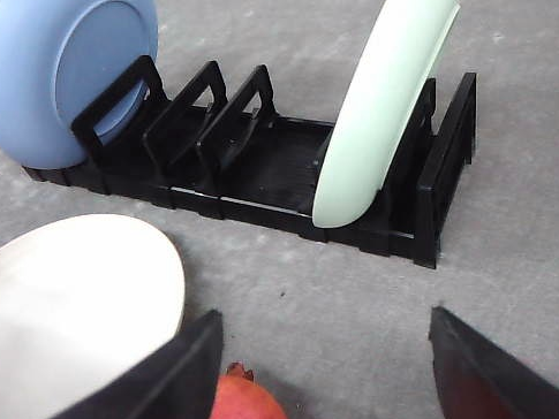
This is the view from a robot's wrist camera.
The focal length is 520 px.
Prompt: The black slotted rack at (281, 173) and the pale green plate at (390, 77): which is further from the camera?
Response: The black slotted rack.

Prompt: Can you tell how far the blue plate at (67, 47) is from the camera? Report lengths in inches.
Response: Roughly 15.8 inches.

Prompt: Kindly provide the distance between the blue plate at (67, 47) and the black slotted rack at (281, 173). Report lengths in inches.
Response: Roughly 7.3 inches.

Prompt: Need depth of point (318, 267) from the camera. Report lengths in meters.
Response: Roughly 0.375 meters.

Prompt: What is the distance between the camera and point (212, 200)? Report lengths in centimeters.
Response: Roughly 42.1 centimeters.

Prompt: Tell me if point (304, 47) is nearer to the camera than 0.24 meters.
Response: No.

